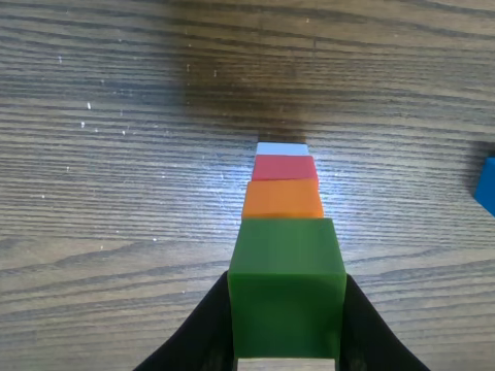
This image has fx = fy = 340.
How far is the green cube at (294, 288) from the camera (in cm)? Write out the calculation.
True span: about 2.8 cm
Edge pixels: (229, 288), (344, 288)
Span in the image = 344 - 229 = 115 px
Depth = focal length * true span / span in the image = 340 * 2.8 / 115 = 8.3 cm
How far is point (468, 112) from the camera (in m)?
0.171
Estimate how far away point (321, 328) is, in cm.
8.3
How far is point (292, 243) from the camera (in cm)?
8.9
